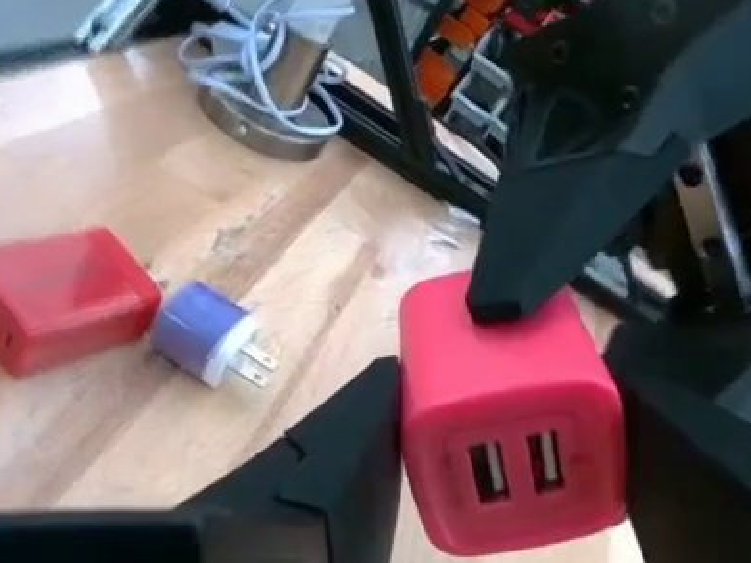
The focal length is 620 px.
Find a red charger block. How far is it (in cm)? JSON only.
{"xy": [511, 400], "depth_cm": 8.4}
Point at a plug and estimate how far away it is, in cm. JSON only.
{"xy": [204, 329], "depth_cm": 24.9}
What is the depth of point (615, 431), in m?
0.09
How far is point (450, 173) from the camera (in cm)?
52.6
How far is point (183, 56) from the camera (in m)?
0.46
